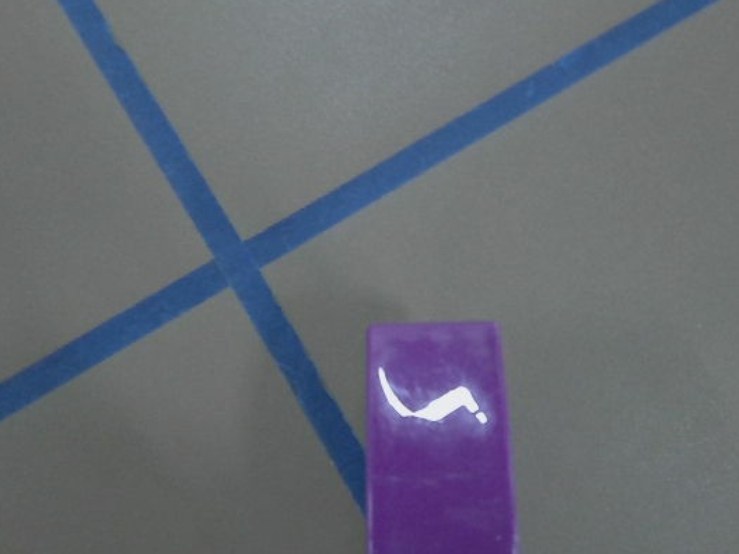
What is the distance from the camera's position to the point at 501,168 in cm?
20.7

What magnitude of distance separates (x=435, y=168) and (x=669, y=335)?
0.09m

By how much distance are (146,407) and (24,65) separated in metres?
0.12

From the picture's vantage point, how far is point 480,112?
20.9 centimetres

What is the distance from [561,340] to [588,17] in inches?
4.24

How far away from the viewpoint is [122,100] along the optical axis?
0.684 feet

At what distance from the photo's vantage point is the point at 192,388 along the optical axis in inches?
7.82

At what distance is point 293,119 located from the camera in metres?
0.21

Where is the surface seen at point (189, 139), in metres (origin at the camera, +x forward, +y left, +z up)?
(0.208, 0.057, 0.044)

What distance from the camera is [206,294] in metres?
0.20

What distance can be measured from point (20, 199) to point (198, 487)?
10.4cm

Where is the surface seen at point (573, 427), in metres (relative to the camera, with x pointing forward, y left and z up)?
(0.198, -0.062, -0.046)

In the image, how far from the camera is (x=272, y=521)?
7.66 inches

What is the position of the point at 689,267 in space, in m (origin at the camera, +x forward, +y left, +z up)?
(0.203, -0.102, 0.003)

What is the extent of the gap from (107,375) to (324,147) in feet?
0.32

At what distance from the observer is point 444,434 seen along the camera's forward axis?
143 millimetres

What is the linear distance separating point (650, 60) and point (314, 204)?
121 millimetres

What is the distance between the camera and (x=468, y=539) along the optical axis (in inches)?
5.48
